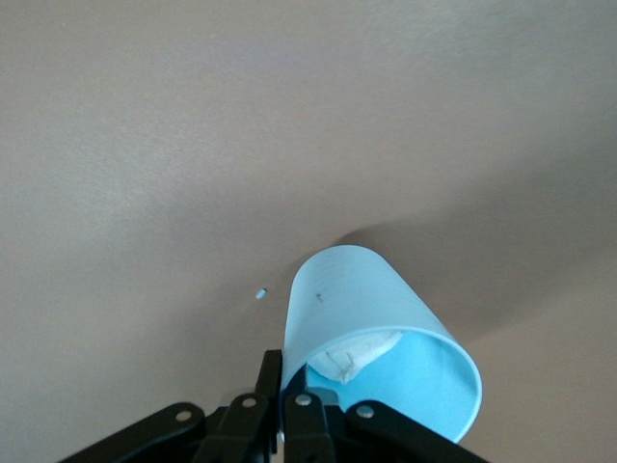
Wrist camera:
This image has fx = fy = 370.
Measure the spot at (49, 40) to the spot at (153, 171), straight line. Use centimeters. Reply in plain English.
The actual distance between the spot at (49, 40) and the spot at (153, 171) is close to 8 cm.
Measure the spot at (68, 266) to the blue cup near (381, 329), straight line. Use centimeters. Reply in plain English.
The actual distance between the spot at (68, 266) and the blue cup near (381, 329) is close to 21 cm.
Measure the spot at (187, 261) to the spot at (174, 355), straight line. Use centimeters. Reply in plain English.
The actual distance between the spot at (187, 261) and the spot at (174, 355) is close to 7 cm.
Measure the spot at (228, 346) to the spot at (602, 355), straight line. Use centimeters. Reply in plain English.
The actual distance between the spot at (228, 346) and the spot at (602, 355) is close to 22 cm.
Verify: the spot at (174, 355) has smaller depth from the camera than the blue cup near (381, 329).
No
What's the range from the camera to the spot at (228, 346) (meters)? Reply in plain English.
The z-distance from the camera to the spot at (228, 346) is 0.24 m.
